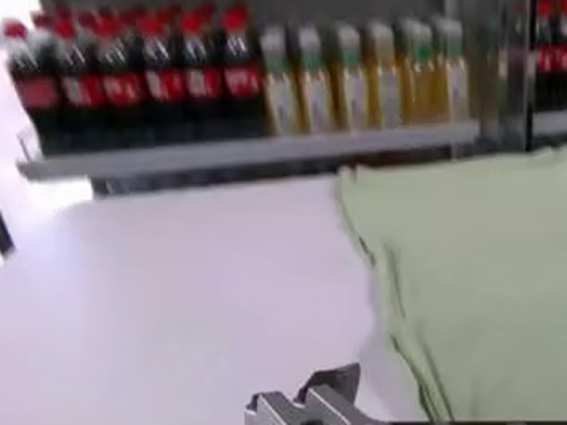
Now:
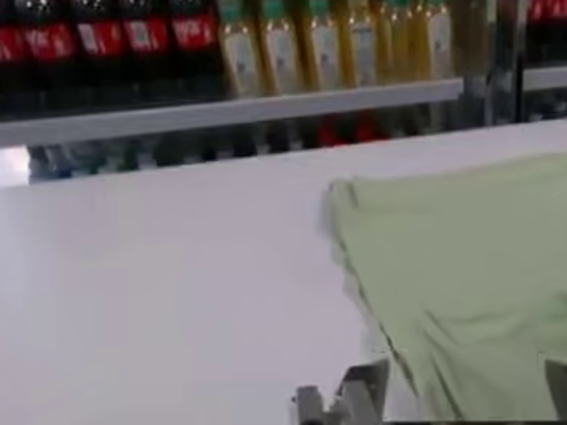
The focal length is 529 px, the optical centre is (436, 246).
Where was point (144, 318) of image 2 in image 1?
[202, 292]
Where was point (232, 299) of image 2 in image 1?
[270, 281]
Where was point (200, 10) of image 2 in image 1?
[249, 63]
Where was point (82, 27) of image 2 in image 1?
[150, 77]
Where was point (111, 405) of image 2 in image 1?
[178, 346]
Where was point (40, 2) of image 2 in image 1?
[118, 56]
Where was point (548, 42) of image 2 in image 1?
[558, 91]
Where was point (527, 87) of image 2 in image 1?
[538, 131]
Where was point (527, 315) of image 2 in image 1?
[503, 296]
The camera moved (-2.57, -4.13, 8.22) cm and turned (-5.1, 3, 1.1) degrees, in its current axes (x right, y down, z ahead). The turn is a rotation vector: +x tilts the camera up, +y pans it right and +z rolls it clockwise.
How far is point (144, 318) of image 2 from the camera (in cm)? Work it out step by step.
Same point in image 1: (202, 292)
Lens distortion: small
Without the rotation = (202, 292) rotated by (5.1, -3, -1.1) degrees = (170, 250)
Disparity in y = 250 − 318 = -68 px
Pixels from centre = 250 − 246 = 4 px
Depth = (focal length × move down − pixels from centre × move ahead) ÷ disparity = (529 × (-4.13) − 4 × 8.22) ÷ (-68) = (-2184.77 − 32.88) ÷ (-68) = -2217.65 ÷ (-68) = 32.6 cm
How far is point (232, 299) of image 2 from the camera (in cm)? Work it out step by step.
Same point in image 1: (270, 281)
Lens distortion: small
Without the rotation = (270, 281) rotated by (5.1, -3, -1.1) degrees = (240, 238)
Disparity in y = 238 − 299 = -61 px
Pixels from centre = 238 − 246 = -8 px
Depth = (focal length × move down − pixels from centre × move ahead) ÷ disparity = (529 × (-4.13) − (-8) × 8.22) ÷ (-61) = (-2184.77 − (-65.76)) ÷ (-61) = -2119.01 ÷ (-61) = 34.7 cm
